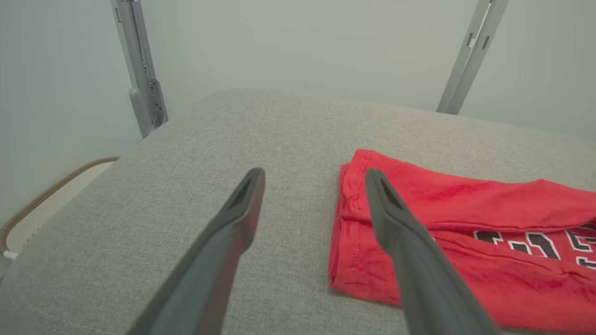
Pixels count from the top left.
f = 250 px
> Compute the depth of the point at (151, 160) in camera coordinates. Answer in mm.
314
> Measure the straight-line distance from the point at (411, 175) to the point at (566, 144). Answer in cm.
40.1
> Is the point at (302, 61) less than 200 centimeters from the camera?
yep
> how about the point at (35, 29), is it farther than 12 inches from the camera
yep
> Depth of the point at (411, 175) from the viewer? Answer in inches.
10.4
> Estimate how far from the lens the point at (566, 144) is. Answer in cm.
42.0
